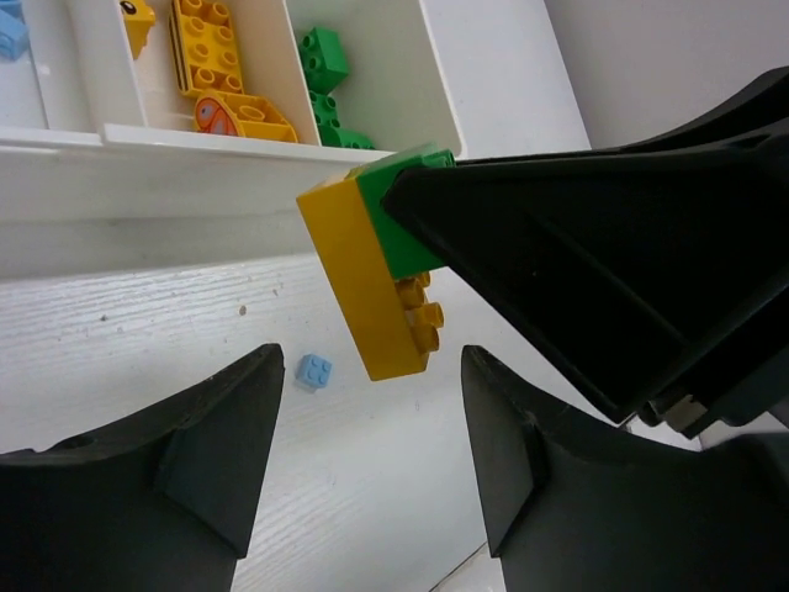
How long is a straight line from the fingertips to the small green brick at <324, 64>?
9.5 inches.

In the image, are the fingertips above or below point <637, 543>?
Above.

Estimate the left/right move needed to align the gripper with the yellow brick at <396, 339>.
Right: 0.2 inches.

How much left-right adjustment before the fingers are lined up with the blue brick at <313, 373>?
Left: 1.7 inches.

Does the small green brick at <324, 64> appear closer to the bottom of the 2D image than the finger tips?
No.

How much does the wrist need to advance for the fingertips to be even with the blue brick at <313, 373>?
2.6 inches.

